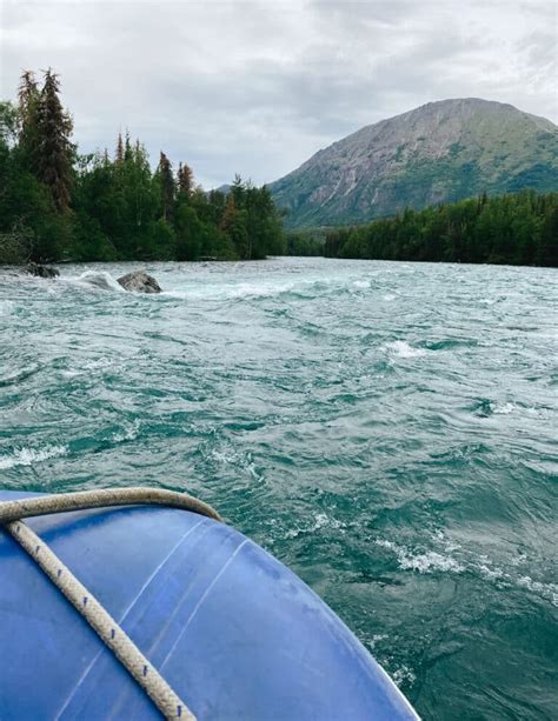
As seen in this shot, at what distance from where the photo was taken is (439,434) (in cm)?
583

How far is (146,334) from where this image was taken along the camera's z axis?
10.9 metres

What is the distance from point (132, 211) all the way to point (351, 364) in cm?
4127

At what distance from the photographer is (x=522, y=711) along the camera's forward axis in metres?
2.57

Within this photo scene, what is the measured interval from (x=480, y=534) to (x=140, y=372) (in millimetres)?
5371

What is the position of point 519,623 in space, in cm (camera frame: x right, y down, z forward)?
(143, 156, 313)

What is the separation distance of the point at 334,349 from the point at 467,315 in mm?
6643

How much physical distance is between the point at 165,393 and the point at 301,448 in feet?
7.63

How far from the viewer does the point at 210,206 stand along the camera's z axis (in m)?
65.9

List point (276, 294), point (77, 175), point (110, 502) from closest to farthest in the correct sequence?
1. point (110, 502)
2. point (276, 294)
3. point (77, 175)

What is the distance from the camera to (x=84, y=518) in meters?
2.06

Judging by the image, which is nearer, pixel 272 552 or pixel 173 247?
pixel 272 552

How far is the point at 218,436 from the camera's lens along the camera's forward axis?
560 centimetres

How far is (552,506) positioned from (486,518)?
0.66 metres

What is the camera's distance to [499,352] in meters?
9.96

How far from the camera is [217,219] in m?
70.8

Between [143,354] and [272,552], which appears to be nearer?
[272,552]

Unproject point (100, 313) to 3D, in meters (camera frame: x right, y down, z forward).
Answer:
(-4.63, -1.22, 13.71)

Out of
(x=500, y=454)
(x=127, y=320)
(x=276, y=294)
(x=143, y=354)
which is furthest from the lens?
(x=276, y=294)

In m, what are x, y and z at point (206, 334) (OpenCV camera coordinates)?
(-1.52, -0.54, 11.09)

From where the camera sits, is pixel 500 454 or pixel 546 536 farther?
pixel 500 454

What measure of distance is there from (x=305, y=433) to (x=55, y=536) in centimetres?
403

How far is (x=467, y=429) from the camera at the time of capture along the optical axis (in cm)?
598
